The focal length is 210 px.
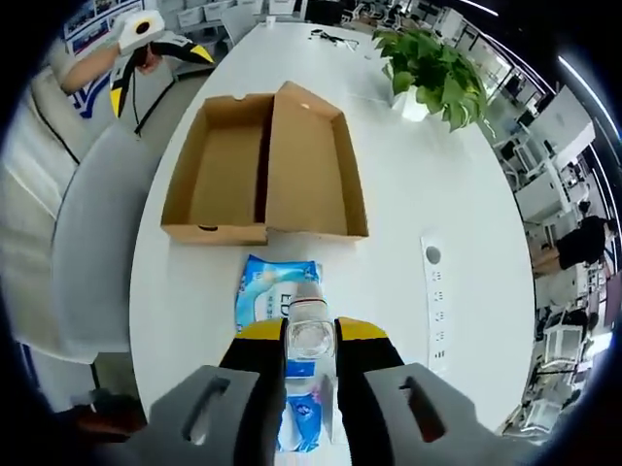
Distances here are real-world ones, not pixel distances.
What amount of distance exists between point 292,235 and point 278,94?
287 millimetres

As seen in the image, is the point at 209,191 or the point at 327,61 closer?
the point at 209,191

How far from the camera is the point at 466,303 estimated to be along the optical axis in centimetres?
33.8

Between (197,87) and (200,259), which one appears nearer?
(200,259)

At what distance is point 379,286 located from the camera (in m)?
0.330

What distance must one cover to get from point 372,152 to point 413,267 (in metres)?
0.271

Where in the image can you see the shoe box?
[264,163]

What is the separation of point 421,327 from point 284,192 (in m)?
0.340

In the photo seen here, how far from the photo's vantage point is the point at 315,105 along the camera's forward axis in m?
0.384

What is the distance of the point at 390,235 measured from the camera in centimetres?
36.8

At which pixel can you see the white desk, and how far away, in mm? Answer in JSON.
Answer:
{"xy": [428, 194], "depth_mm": 421}

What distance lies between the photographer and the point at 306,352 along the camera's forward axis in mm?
100

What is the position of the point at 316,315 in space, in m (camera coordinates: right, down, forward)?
(0.003, 0.052, 0.116)

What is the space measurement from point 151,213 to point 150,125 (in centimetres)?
194.3

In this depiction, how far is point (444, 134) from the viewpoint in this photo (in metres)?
0.540

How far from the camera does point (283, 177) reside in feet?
0.950

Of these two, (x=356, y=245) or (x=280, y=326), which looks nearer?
(x=280, y=326)

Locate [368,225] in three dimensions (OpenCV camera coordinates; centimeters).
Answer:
(10.6, -0.7, 36.9)

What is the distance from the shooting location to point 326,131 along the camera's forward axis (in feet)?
1.330

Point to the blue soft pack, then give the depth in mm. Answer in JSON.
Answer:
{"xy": [275, 296], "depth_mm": 268}
